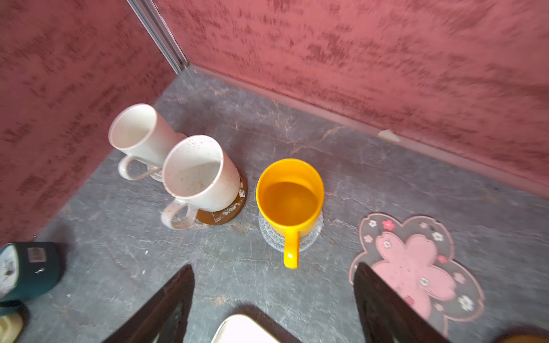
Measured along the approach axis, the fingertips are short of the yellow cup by 18 centimeters.
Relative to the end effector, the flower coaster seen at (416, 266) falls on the right.
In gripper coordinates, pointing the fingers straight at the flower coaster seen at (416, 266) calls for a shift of 20 centimeters right and 14 centimeters down.
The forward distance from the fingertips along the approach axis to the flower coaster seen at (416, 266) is 12 centimeters.
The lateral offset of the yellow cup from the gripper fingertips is 4 centimeters right.
